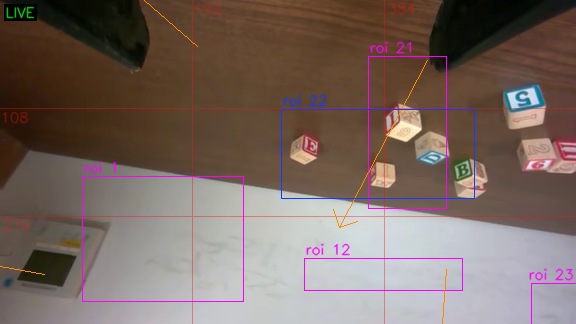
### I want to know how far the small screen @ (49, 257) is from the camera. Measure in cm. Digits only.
53

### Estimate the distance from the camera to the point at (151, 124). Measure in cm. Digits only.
48

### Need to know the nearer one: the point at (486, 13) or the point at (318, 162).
point at (486, 13)

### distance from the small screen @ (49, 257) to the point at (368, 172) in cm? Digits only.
60

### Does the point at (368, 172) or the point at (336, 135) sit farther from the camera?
point at (368, 172)

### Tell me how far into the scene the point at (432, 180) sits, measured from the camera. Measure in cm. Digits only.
50

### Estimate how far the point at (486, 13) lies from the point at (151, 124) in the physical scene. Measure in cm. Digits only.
49

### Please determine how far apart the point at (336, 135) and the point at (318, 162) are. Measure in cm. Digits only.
9

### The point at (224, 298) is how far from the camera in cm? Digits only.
53

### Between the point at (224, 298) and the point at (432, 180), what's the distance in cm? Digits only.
42

